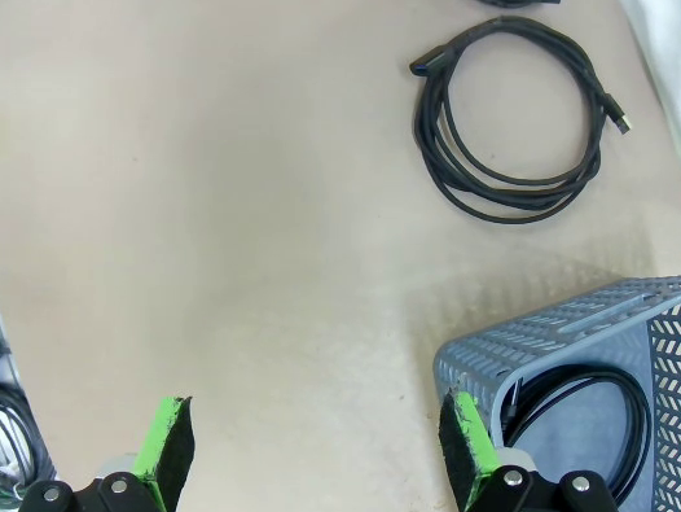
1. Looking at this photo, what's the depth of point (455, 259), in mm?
329 mm
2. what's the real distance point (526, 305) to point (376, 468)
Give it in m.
0.166 m
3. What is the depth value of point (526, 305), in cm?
33.6 cm
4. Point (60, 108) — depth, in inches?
11.7 in
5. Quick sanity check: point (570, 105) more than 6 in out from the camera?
yes
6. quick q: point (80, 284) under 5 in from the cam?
no
